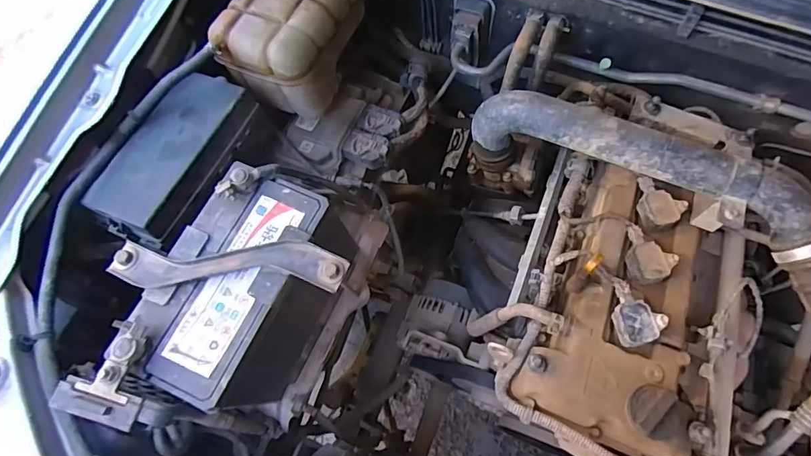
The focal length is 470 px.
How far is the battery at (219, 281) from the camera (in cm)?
55.3
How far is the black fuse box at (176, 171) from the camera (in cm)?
59.9
